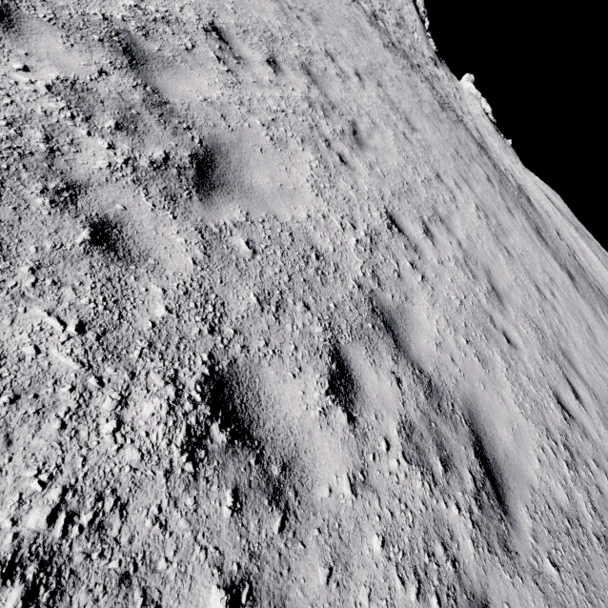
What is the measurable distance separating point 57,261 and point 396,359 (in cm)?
290

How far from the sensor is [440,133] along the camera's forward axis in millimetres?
10910

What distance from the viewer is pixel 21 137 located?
6.73 feet

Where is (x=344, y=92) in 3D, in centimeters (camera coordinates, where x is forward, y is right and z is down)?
(705, 93, -487)

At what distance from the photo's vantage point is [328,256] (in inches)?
136

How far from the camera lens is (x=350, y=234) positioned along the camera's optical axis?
3.98 meters

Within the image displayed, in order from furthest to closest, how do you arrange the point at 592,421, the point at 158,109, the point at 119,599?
the point at 592,421 > the point at 158,109 > the point at 119,599

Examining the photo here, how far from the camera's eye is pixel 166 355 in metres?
1.82

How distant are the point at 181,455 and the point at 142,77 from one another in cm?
375

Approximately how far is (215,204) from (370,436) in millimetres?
2420

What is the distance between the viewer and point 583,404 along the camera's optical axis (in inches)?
224

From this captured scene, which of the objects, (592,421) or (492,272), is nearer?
(592,421)

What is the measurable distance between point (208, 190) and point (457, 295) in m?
4.06

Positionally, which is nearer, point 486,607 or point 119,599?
point 119,599

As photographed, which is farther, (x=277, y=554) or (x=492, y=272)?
(x=492, y=272)

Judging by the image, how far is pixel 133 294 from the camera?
1.91 m

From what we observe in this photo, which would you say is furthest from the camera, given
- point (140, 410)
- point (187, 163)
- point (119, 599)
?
point (187, 163)

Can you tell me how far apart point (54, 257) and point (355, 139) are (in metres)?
5.67

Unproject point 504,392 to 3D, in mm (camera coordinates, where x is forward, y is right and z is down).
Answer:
(4153, 2730, 1202)

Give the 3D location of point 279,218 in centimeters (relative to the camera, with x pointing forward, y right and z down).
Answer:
(332, -27, -93)

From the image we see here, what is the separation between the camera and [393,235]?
15.4 ft

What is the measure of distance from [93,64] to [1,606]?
3.91 meters

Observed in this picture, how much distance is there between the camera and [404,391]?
2.97 meters
